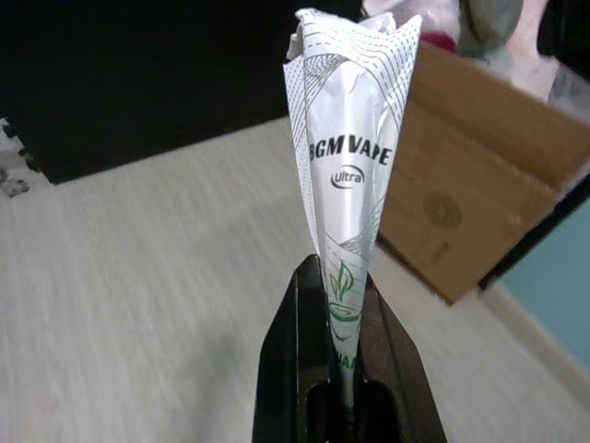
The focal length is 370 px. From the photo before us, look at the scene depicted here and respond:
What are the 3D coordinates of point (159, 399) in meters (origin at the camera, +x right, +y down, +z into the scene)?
(-0.262, 0.347, 0.710)

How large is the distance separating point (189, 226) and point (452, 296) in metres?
0.631

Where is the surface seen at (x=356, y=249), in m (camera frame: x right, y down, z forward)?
(0.010, 0.006, 0.064)

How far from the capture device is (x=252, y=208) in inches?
38.90

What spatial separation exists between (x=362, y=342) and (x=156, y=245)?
90.5cm

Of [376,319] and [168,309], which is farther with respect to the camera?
[168,309]

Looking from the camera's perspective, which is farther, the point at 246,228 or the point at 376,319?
the point at 246,228

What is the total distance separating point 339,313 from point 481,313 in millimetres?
913

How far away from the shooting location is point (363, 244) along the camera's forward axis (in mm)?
65

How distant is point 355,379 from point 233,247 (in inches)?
34.07

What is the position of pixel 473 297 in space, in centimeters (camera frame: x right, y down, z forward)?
(41.0, 18.5, 86.2)

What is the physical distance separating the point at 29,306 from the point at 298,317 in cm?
92.7

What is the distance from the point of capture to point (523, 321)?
764 mm

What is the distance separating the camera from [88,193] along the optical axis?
3.193 feet

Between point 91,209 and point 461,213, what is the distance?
86.1 cm

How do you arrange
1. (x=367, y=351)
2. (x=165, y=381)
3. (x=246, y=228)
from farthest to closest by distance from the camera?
(x=246, y=228), (x=165, y=381), (x=367, y=351)

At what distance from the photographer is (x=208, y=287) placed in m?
0.849

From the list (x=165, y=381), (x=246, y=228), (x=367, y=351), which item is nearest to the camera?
(x=367, y=351)

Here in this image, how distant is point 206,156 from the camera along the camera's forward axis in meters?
1.088

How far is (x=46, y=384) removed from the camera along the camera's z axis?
2.305 ft

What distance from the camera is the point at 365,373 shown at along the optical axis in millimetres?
64

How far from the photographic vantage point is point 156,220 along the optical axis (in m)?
0.943
